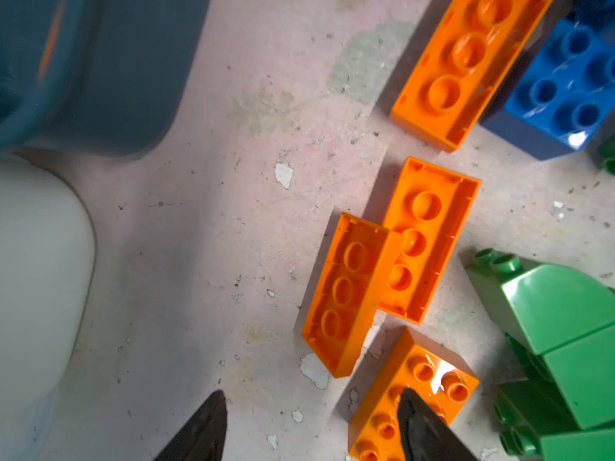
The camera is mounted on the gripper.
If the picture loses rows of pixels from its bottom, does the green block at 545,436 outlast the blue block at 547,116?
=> no
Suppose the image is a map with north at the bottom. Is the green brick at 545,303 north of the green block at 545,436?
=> no
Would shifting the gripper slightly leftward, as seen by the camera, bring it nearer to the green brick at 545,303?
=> no
